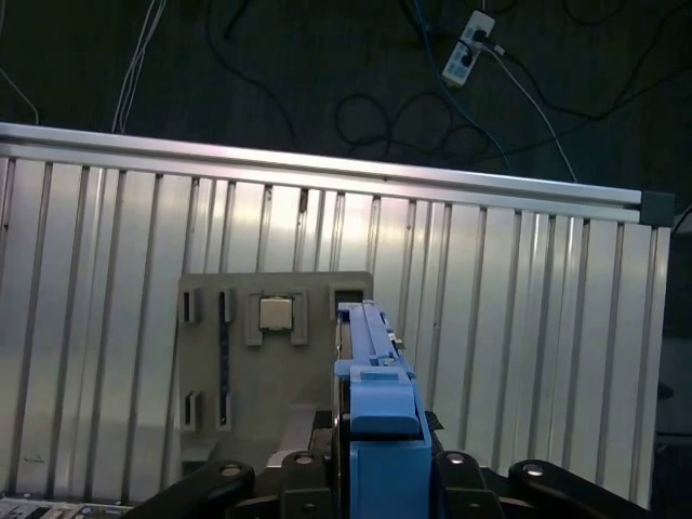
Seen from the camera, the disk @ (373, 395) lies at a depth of 12.0cm.
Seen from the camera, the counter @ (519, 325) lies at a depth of 47.5cm.
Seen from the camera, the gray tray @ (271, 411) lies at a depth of 45.6cm.
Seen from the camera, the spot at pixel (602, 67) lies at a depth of 137.3cm.
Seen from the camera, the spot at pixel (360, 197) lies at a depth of 47.4cm.
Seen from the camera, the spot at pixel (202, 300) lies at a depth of 45.5cm.
